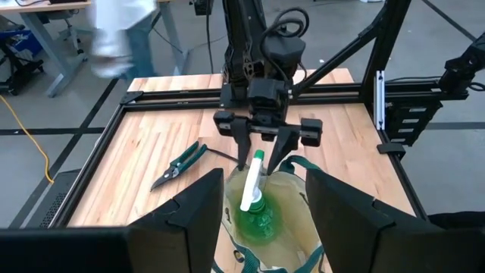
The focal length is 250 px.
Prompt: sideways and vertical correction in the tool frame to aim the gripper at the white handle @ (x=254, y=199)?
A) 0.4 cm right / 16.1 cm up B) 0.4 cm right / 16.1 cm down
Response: B) 0.4 cm right / 16.1 cm down

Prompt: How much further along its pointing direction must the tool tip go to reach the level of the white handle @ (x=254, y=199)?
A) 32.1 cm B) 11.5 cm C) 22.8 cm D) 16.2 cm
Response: C) 22.8 cm

